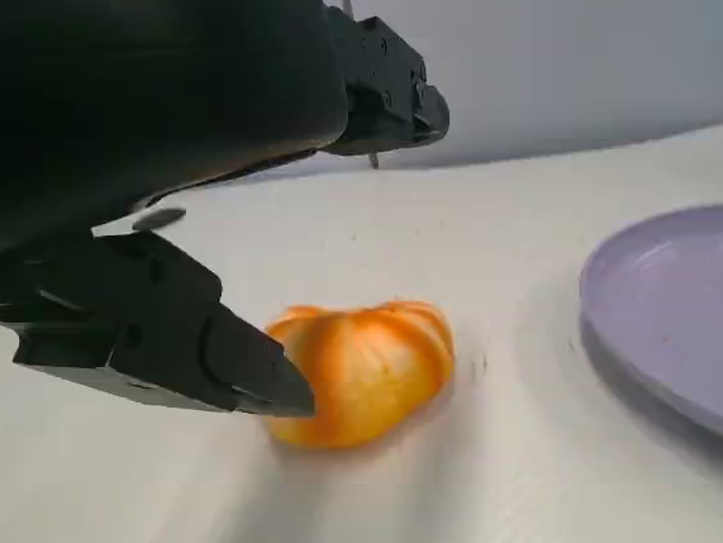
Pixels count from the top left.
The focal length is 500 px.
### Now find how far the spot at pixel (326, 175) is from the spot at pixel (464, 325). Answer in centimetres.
31.5cm

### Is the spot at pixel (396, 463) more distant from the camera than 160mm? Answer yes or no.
yes

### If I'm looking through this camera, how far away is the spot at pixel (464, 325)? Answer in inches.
11.9in

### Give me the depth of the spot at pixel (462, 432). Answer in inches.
9.3in

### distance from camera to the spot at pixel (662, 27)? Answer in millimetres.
418mm

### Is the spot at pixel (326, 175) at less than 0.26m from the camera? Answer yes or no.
no

